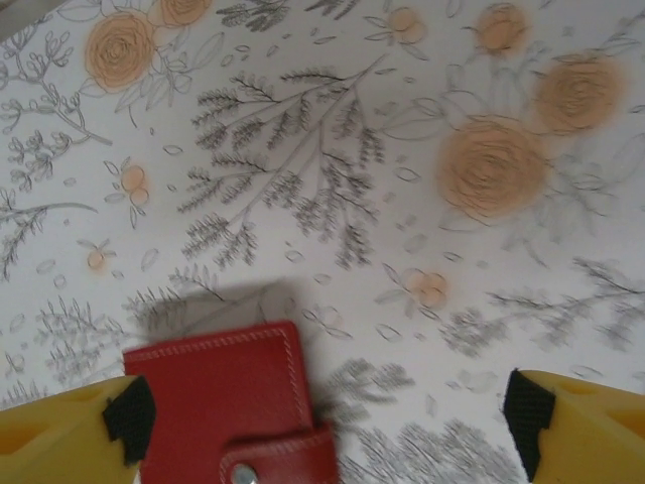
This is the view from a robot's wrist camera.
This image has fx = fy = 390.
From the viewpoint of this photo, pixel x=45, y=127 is 19.7 cm away.
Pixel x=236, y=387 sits 14.8 cm from the camera.
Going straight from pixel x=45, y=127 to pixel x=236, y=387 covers 16.4 cm.
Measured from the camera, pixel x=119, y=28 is 19.2 cm away.
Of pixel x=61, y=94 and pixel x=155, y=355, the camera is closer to pixel x=155, y=355.
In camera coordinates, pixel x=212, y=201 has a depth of 17.5 cm.
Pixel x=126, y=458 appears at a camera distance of 8.0 cm.
